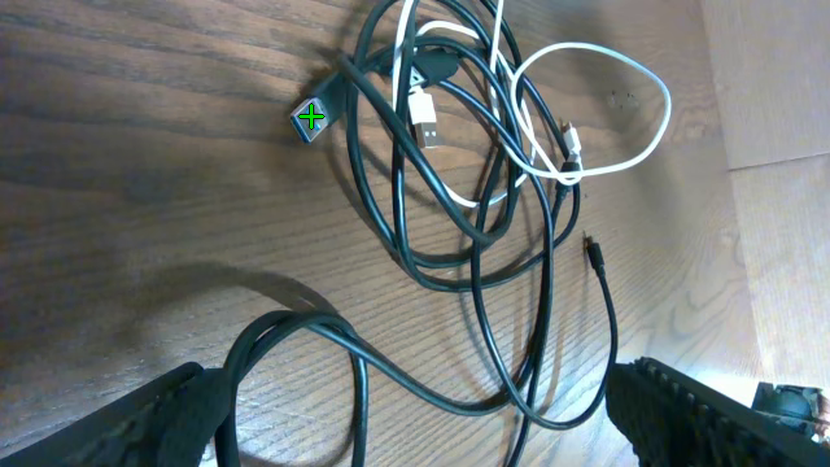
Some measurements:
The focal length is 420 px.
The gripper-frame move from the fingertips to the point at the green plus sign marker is 1.6 in left, 1.6 in up and 3.7 in forward.
